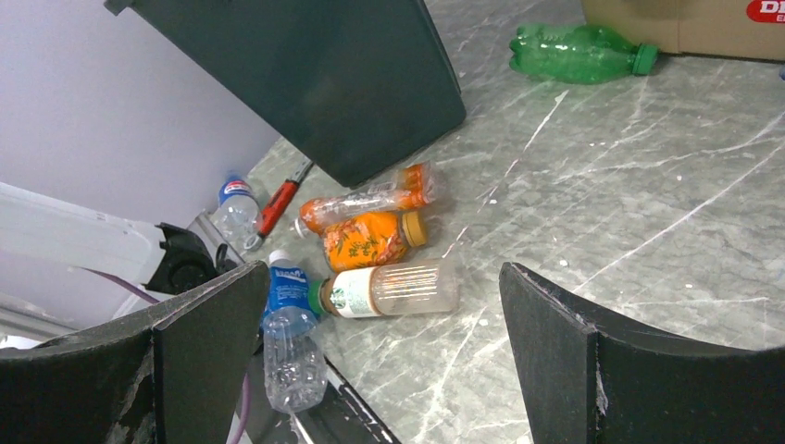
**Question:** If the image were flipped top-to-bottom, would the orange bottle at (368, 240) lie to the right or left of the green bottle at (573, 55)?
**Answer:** left

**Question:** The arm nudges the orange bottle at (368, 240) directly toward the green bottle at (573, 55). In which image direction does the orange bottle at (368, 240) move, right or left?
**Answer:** right

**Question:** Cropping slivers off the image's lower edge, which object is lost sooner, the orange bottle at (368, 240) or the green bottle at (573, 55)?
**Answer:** the orange bottle

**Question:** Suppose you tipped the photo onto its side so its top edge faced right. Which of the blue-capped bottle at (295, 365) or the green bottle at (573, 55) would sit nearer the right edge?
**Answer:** the green bottle

